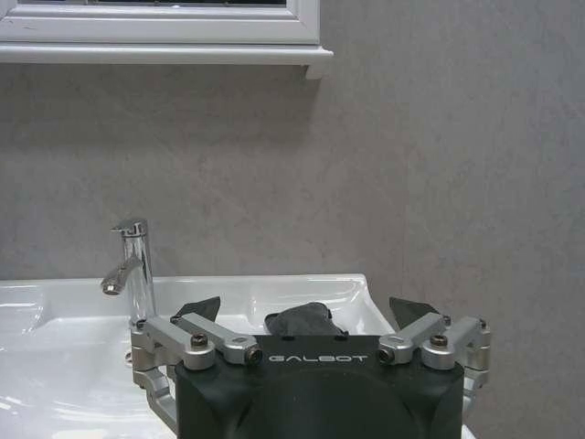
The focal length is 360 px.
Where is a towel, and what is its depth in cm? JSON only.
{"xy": [302, 320], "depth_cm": 52.1}
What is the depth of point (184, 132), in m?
0.606
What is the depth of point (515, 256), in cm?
66.8
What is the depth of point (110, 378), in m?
0.507
